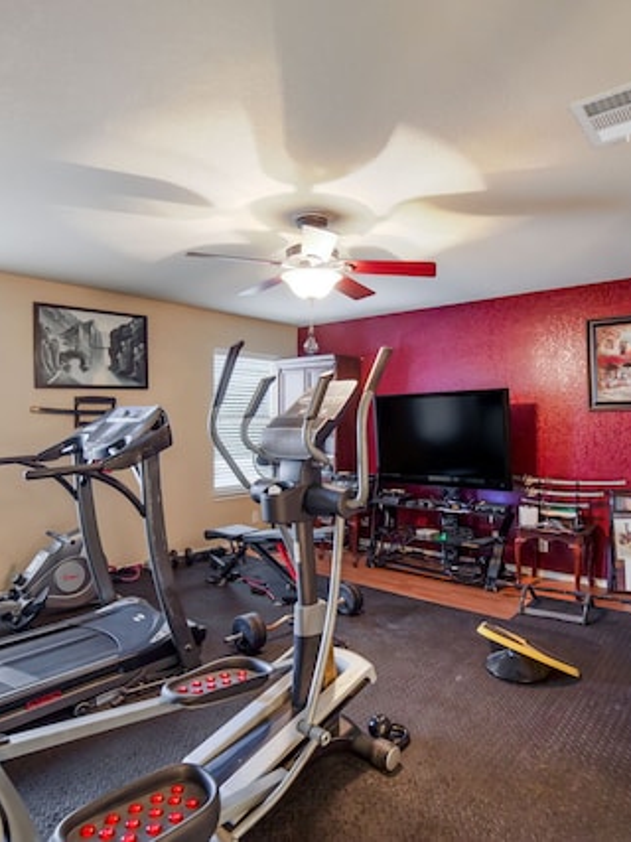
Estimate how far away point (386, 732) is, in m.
2.217
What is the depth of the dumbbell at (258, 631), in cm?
304.9
